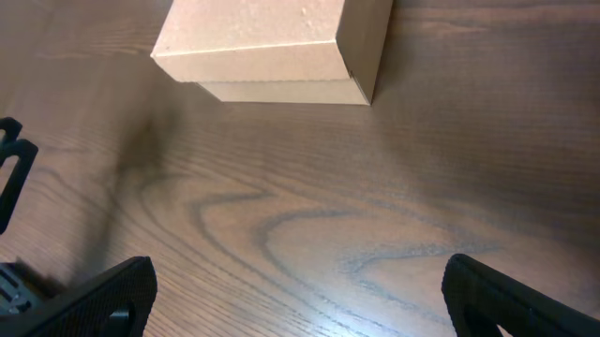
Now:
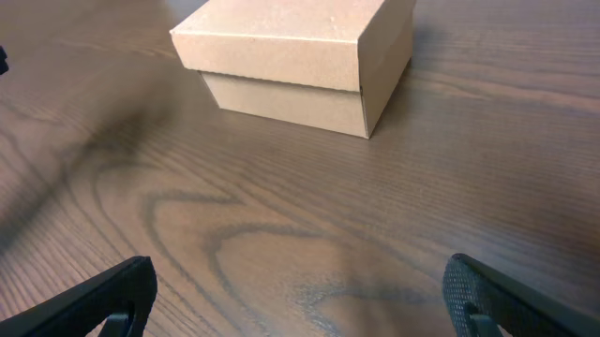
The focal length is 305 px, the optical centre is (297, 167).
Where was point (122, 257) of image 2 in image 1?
[192, 262]
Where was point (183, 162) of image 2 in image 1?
[208, 166]
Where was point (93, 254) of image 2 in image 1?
[169, 263]
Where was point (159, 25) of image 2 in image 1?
[126, 14]
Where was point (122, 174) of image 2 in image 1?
[161, 188]
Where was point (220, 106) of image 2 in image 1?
[221, 100]
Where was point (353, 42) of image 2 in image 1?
[332, 41]
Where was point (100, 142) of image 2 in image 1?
[129, 161]
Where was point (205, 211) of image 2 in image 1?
[244, 208]
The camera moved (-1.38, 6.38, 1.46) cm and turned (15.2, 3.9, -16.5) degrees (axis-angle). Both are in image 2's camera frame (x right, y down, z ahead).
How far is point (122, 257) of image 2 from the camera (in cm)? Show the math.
Match in image 1: (192, 262)
Lens distortion: small
With the camera's turn undone = (192, 262) rotated by (-15.2, -3.9, 16.5) degrees = (115, 320)
Shift in y = 320 − 257 = 63 px
Pixels from centre = 320 − 167 = 153 px
Depth = (focal length × move down − pixels from centre × move ahead) ÷ shift = (305 × 6.38 − 153 × 1.46) ÷ 63 = (1945.9 − 223.38) ÷ 63 = 1722.52 ÷ 63 = 27.3 cm
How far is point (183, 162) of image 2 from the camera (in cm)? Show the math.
Match in image 1: (208, 166)
Lens distortion: small
With the camera's turn undone = (208, 166) rotated by (-15.2, -3.9, 16.5) degrees = (175, 218)
Shift in y = 218 − 162 = 56 px
Pixels from centre = 218 − 167 = 51 px
Depth = (focal length × move down − pixels from centre × move ahead) ÷ shift = (305 × 6.38 − 51 × 1.46) ÷ 56 = (1945.9 − 74.46) ÷ 56 = 1871.44 ÷ 56 = 33.4 cm
